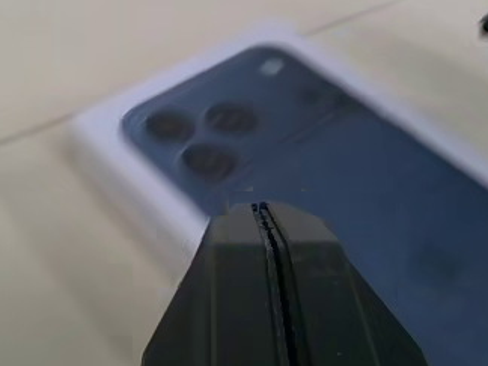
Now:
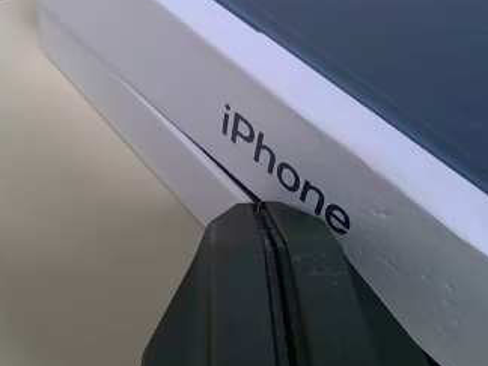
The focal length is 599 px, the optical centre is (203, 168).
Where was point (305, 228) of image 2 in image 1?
on the gripper
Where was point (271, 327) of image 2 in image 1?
on the gripper
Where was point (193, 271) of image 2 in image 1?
on the gripper
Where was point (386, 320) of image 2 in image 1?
on the gripper
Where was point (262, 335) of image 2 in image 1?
on the gripper
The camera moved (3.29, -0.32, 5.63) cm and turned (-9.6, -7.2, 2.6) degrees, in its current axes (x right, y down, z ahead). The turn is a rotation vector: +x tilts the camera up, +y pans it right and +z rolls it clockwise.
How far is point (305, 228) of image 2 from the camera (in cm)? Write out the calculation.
Same point in image 1: it moves with the camera, so can't triangulate
Depth: about 8.9 cm
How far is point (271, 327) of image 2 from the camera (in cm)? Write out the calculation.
Same point in image 1: it moves with the camera, so can't triangulate
Depth: about 6.8 cm
